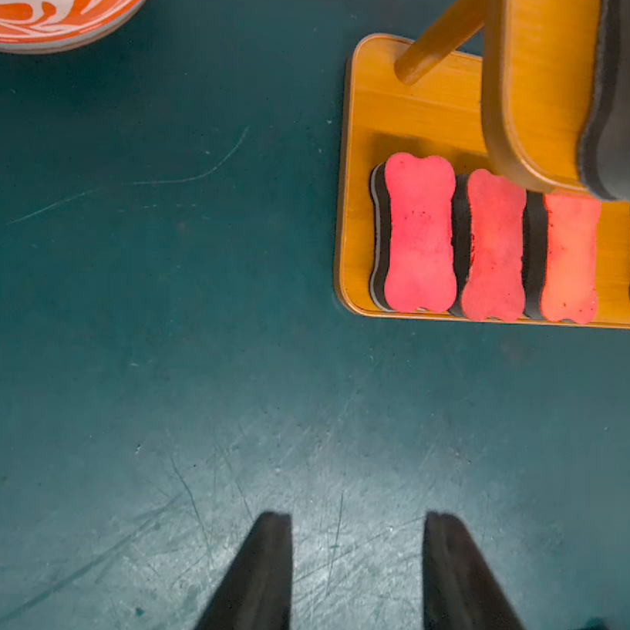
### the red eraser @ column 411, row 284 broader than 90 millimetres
No.

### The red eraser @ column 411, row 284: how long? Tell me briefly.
Around 70 millimetres long.

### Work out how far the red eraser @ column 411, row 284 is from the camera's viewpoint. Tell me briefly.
Around 241 millimetres.

